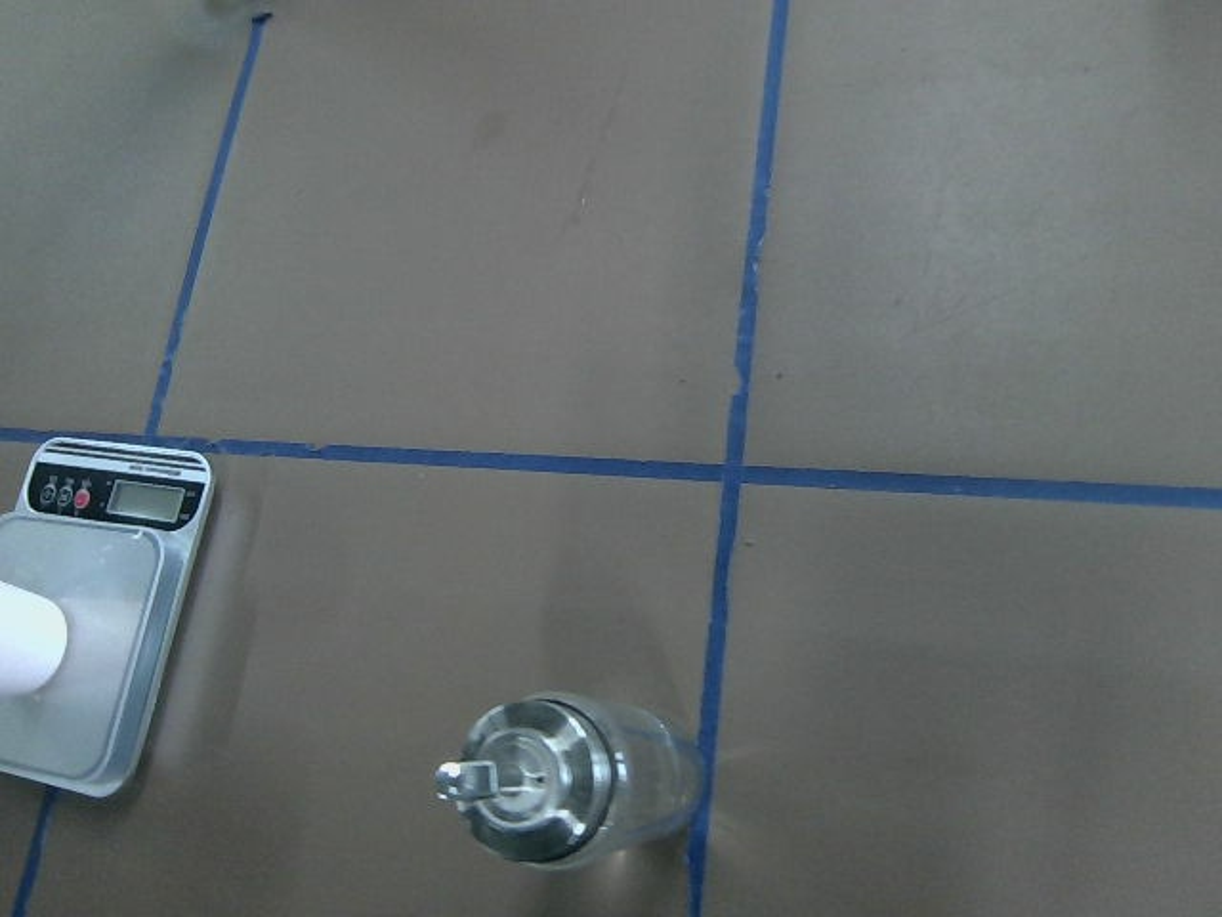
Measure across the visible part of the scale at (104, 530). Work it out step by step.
Real span ≈ 20.4 cm
Edges: (31, 779), (123, 444)
Span in the image = sqrt((123 - 31)^2 + (779 - 444)^2) = 347 px
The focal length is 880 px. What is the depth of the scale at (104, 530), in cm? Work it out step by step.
Depth = focal length * real span / span in the image = 880 * 20.4 / 347 = 51.7 cm
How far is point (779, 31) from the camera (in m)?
0.549
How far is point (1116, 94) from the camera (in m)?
0.480
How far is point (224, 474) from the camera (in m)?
0.564
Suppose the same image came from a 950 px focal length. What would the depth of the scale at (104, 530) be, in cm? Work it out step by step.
Depth = focal length * real span / span in the image = 950 * 20.4 / 347 = 55.9 cm
